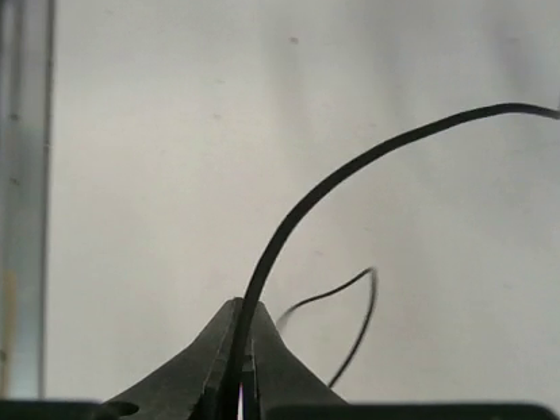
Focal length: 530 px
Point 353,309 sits 0.402 m from the camera.
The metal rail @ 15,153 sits 0.404 m from the camera.
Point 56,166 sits 0.404 m from the camera.
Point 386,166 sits 0.453 m from the camera.
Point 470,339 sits 0.409 m from the camera.
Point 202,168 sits 0.424 m from the camera.
